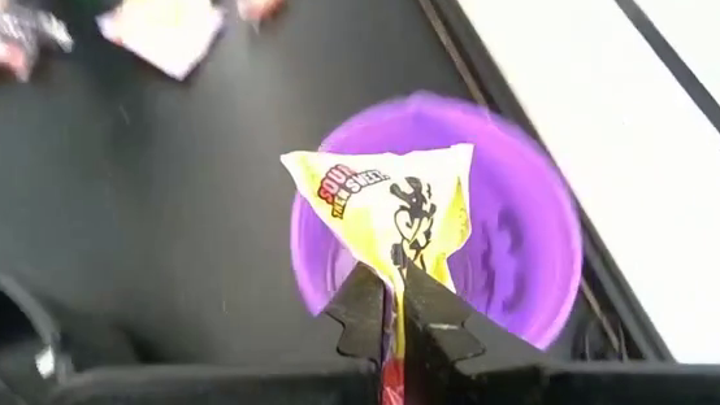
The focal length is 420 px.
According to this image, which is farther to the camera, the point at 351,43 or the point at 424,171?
the point at 351,43

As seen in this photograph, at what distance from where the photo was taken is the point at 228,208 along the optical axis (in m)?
0.336

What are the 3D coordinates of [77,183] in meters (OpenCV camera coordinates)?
(-0.231, -0.015, 0.332)

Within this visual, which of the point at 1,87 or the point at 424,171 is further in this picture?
the point at 1,87

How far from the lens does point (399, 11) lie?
1.398 feet

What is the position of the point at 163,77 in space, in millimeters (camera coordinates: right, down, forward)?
(-179, -114, 376)

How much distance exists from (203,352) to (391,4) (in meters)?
0.364

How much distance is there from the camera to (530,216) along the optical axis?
0.886ft

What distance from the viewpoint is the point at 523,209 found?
27.5cm

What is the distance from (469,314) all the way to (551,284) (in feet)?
0.644

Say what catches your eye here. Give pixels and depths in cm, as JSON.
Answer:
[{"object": "purple bowl", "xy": [517, 260], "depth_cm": 27.4}]

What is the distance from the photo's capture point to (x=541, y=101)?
1.380ft

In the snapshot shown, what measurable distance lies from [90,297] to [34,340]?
0.139 feet

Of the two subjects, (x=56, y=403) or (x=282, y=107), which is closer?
(x=56, y=403)

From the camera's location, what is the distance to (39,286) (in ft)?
0.987

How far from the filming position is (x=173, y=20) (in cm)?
37.7

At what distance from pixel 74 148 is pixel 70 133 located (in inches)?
0.65

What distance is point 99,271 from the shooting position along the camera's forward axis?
0.308m
